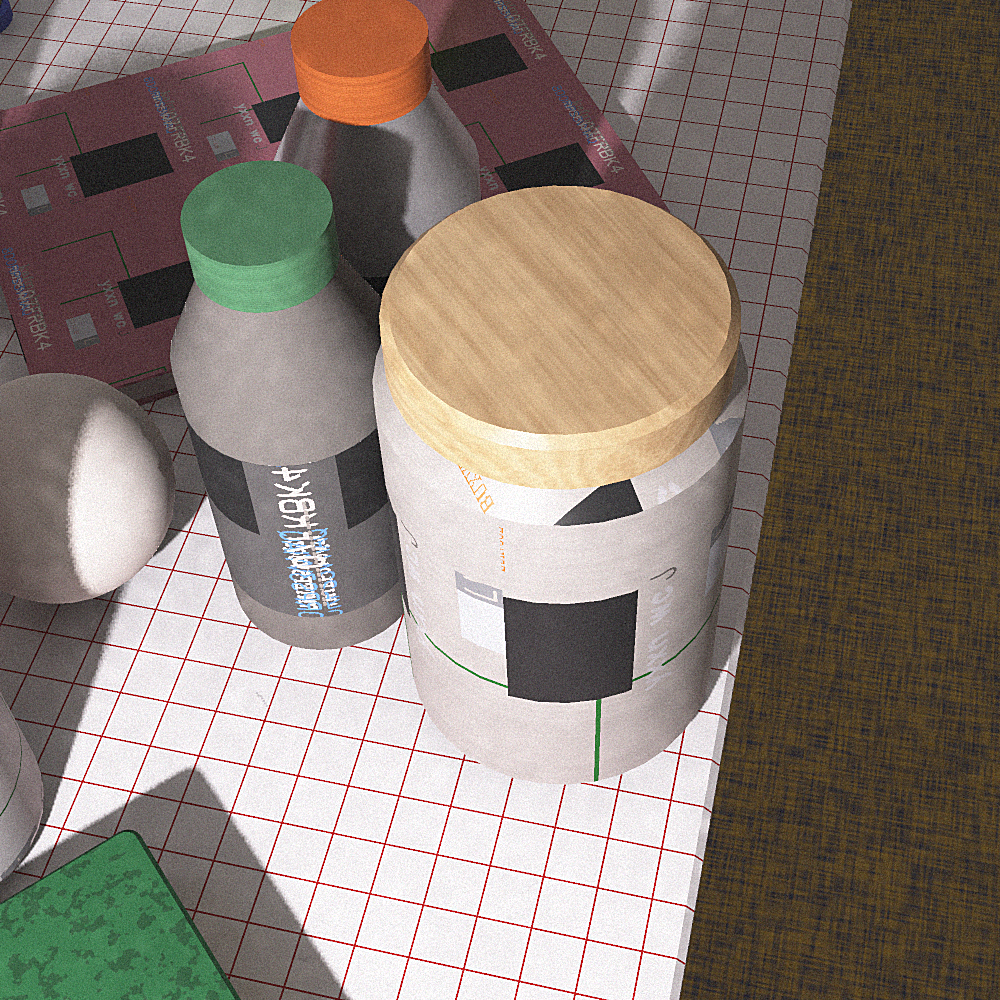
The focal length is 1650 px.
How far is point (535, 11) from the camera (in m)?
0.56
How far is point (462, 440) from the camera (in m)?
0.29
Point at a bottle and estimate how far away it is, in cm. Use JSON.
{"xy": [286, 406], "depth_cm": 33.8}
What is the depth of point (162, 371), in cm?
45.3
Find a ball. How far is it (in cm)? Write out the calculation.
Location: (78, 488)
Opposite edges: (88, 377), (88, 598)
Span in pixels = 598 - 377 = 221 px
Actual span ≈ 5.3 cm
Depth = focal length * actual span / span in pixels = 1650 * 5.3 / 221 = 39.6 cm
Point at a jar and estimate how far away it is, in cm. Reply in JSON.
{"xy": [561, 474], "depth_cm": 29.0}
